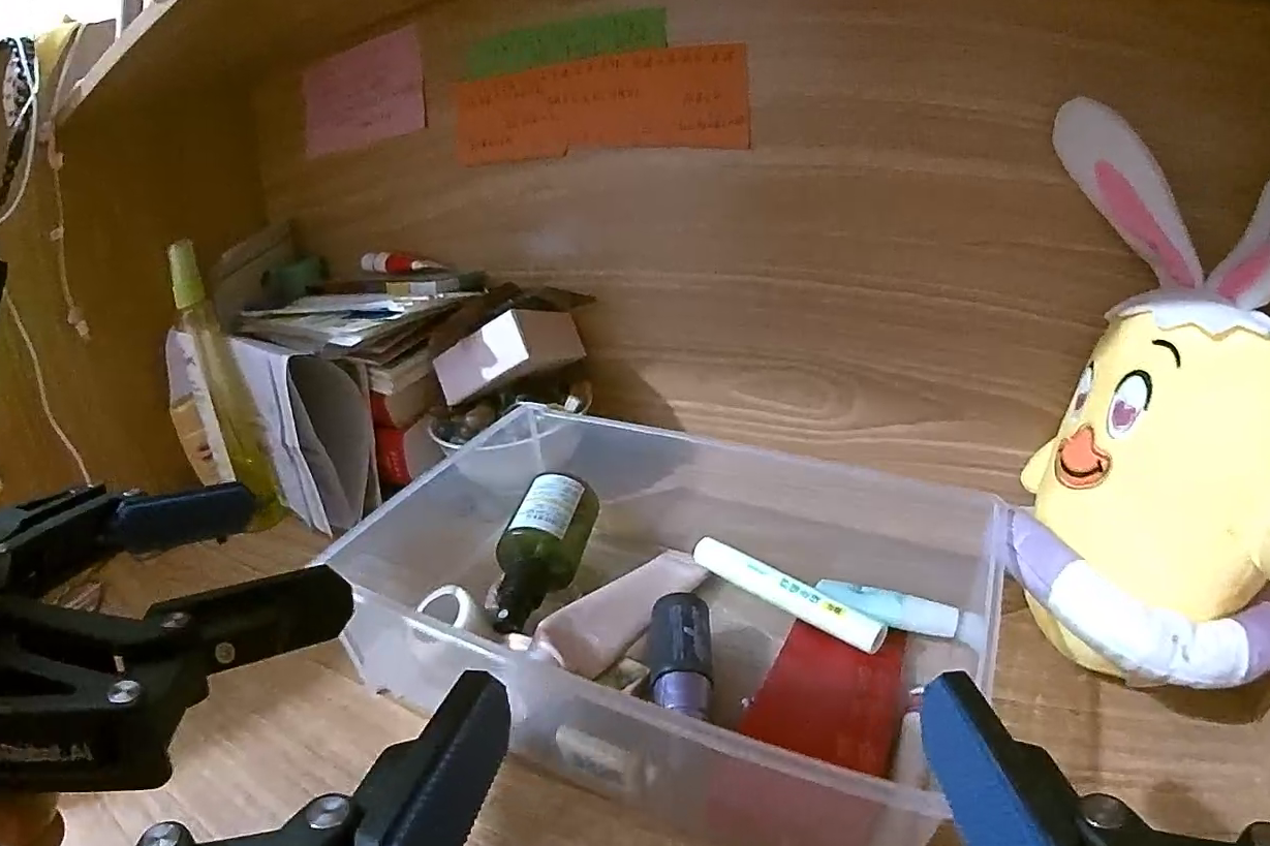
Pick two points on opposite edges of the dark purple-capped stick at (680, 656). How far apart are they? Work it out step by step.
Real size ≈ 2.6 cm
Edges: (648, 658), (711, 655)
Apparent size = sqrt((711 - 648)^2 + (658 - 655)^2) = 63 px
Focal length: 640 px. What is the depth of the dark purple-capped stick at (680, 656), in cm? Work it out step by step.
Distance = focal length * real size / apparent size = 640 * 2.6 / 63 = 26.4 cm
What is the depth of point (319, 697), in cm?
26.8
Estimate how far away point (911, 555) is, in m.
0.296
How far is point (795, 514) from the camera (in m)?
0.310
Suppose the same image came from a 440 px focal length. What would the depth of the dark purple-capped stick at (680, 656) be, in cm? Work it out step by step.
Distance = focal length * real size / apparent size = 440 * 2.6 / 63 = 18.2 cm
